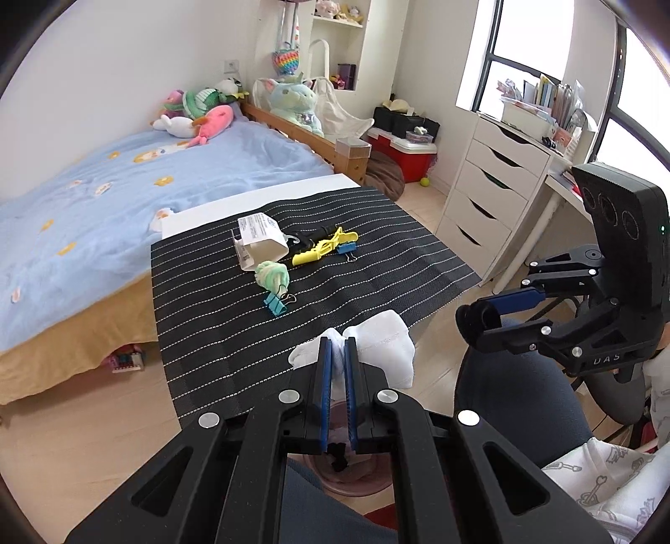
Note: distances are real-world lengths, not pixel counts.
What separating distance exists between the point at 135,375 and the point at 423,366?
0.948 m

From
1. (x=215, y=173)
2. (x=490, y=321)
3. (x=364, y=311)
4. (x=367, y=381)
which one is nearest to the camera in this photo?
(x=367, y=381)

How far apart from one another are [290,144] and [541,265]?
726mm

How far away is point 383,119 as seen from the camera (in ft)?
4.815

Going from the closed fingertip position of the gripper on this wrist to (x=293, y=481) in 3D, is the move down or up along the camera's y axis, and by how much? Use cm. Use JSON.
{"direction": "down", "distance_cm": 14.5}

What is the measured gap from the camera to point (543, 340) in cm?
11.8

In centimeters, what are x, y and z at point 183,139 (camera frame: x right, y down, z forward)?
(-72.7, -67.5, 90.4)

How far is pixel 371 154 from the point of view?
5.061ft

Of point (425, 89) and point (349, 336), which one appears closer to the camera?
point (349, 336)

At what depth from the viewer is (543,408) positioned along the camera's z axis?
0.684ft

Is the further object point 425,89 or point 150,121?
point 425,89

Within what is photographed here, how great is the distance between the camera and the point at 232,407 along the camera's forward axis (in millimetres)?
199

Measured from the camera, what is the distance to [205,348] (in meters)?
0.235

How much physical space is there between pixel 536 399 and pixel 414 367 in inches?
22.30

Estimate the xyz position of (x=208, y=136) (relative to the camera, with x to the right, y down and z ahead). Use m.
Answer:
(-0.564, -0.637, 0.879)

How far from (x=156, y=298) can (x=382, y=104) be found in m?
1.851

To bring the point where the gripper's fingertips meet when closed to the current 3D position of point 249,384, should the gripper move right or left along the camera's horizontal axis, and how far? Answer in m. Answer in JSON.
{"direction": "left", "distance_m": 0.083}

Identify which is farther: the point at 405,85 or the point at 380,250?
the point at 405,85

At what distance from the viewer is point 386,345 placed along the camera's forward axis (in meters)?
0.127

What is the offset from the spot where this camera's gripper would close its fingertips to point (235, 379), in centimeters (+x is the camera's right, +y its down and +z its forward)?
(-9.7, 5.6, 8.8)

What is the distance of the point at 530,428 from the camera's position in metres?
0.201

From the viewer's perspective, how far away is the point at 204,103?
36.18 inches

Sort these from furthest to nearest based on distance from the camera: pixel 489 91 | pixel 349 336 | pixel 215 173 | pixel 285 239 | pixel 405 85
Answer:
1. pixel 405 85
2. pixel 489 91
3. pixel 215 173
4. pixel 285 239
5. pixel 349 336

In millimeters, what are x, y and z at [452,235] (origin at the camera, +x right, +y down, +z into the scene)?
(528, -226, 1106)

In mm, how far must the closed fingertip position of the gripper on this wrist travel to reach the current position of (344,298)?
169

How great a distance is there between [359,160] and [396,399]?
0.581 m

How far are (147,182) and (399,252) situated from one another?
79.7 cm
